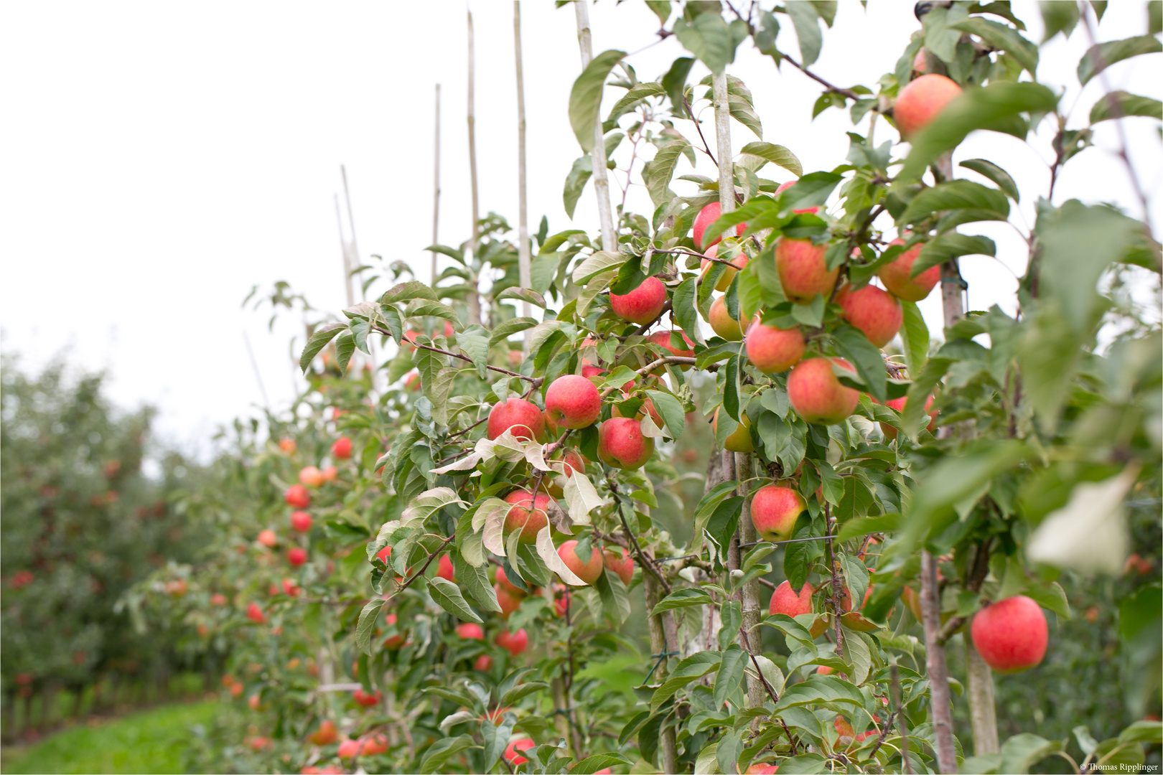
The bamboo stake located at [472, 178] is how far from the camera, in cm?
169 centimeters
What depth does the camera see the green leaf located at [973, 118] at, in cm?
63 centimeters
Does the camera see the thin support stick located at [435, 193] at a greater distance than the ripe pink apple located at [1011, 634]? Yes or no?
yes
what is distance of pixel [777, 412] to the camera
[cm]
91 centimeters
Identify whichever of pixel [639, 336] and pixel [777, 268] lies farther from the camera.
pixel [639, 336]
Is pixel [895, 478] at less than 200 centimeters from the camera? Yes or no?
yes
